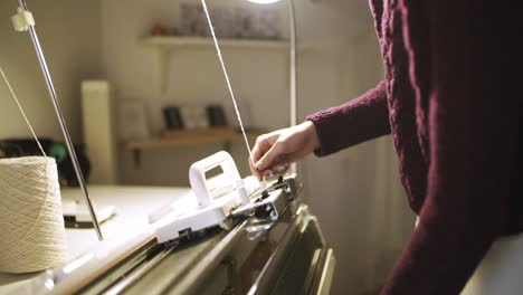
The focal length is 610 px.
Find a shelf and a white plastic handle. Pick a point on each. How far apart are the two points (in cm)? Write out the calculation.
Shelf: at (210, 44), depth: about 246.6 cm
White plastic handle: at (208, 165), depth: about 124.3 cm
Difference across the image: about 46.6 cm
Depth difference = 246.6 - 124.3 = 122.3 cm
Distance = sqrt(difference across the image^2 + depth difference^2) = sqrt(46.6^2 + 122.3^2) = 130.9 cm
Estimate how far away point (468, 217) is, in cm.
81.0
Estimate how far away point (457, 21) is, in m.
0.800
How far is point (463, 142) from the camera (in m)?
0.802
